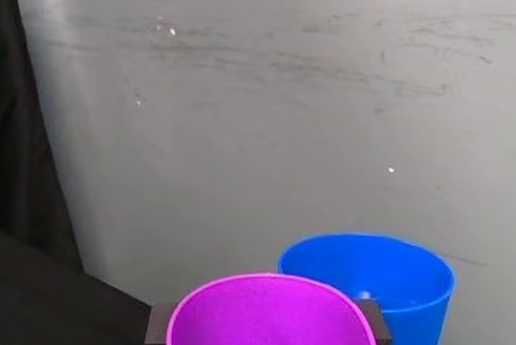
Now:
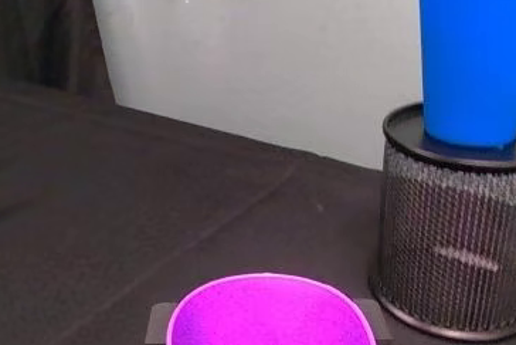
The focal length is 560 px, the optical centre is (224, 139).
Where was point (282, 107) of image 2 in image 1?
[238, 219]
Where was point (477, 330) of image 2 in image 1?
out of view
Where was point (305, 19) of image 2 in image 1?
[256, 132]
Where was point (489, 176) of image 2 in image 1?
out of view
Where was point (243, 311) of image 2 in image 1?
moved
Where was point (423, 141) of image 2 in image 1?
out of view
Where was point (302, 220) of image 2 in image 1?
out of view
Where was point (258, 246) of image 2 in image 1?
out of view
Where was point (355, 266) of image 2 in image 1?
out of view
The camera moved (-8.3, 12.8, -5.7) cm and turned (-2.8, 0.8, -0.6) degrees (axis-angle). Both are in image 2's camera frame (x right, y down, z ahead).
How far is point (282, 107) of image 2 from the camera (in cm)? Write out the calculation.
Same point in image 1: (238, 219)
Lens distortion: small
Without the rotation = (238, 219) rotated by (2.8, -0.8, 0.6) degrees = (229, 191)
Parallax in y = 191 - 107 = 84 px
Pixels from centre = 191 - 139 = 52 px
Depth = (focal length * move down - pixels from centre * move ahead) / parallax = (560 * 12.8 - 52 * (-5.7)) / 84 = (7168 - (-296.4)) / 84 = 7464.4 / 84 = 88.9 cm
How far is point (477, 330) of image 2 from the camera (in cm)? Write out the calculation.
Same point in image 1: out of view, so can't triangulate
Depth by eye ≈ 27.6 cm
